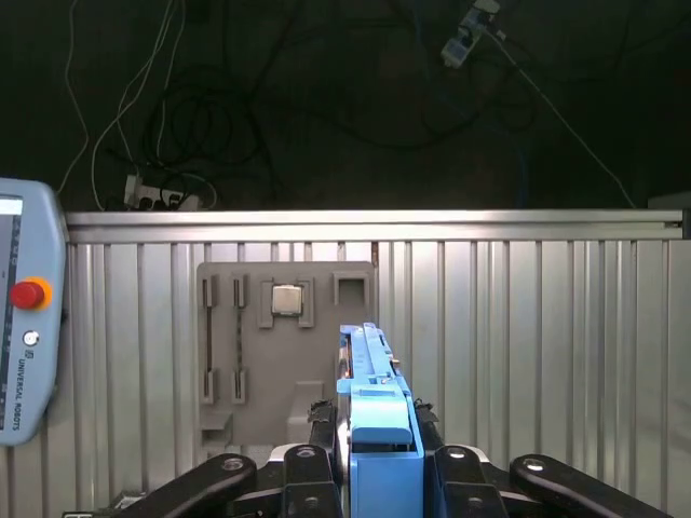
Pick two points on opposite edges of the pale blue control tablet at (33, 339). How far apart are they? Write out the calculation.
Real size: about 28.3 cm
Endpoints: (33, 181), (33, 435)
Apparent size = 435 - 181 = 254 px
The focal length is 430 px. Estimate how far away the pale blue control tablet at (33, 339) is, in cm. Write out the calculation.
Depth = focal length * real size / apparent size = 430 * 28.3 / 254 = 47.9 cm
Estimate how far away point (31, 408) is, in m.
0.469
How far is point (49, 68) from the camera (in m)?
1.319
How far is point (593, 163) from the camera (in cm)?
135.1
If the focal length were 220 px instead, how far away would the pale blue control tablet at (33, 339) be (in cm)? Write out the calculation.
Depth = focal length * real size / apparent size = 220 * 28.3 / 254 = 24.5 cm
